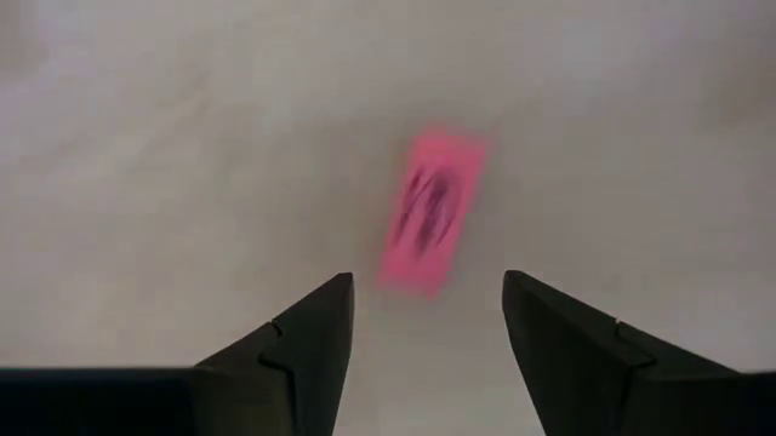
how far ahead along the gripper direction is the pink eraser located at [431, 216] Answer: 2.3 centimetres
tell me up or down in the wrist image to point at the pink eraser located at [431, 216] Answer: up
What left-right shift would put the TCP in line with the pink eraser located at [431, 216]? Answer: right by 0.3 centimetres
